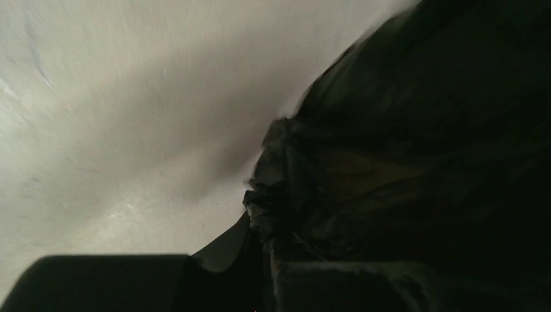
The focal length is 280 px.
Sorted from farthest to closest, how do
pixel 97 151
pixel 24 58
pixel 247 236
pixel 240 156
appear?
pixel 240 156 → pixel 97 151 → pixel 24 58 → pixel 247 236

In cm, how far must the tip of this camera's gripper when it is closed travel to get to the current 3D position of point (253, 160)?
7.2

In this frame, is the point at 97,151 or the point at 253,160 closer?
the point at 97,151

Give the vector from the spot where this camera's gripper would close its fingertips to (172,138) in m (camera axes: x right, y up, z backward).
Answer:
(-0.061, 0.037, -0.031)

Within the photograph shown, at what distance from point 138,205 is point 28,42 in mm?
102

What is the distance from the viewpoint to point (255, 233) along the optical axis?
0.101 metres

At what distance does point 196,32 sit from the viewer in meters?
0.170

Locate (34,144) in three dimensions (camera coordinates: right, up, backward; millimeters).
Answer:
(-128, 7, -144)

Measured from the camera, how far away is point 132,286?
0.103 feet

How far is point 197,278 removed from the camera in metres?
0.039

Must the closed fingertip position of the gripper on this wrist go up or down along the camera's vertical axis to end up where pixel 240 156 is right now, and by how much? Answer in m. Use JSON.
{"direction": "up", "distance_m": 0.026}

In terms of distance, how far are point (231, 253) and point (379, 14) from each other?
24.5cm

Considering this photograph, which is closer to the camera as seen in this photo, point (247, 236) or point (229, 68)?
point (247, 236)

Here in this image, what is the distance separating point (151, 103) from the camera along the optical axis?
0.550 ft

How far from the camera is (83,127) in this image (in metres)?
0.153

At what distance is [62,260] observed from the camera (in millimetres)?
33

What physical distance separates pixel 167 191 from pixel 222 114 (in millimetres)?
64

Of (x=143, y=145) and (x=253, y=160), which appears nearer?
(x=143, y=145)

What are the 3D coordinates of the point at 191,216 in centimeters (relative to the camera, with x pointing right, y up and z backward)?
(-6.4, -4.2, -20.1)

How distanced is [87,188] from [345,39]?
215 mm

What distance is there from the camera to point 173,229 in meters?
0.196

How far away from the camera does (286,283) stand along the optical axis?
3.2 cm

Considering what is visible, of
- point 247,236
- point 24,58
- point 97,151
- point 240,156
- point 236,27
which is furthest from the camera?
point 240,156

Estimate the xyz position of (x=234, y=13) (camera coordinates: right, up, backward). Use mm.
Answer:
(-30, 94, -179)

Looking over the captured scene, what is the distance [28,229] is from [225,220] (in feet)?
0.381

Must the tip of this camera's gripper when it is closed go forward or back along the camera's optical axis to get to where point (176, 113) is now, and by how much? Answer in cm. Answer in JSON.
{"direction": "forward", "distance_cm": 2.9}

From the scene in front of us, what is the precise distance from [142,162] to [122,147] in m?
0.015
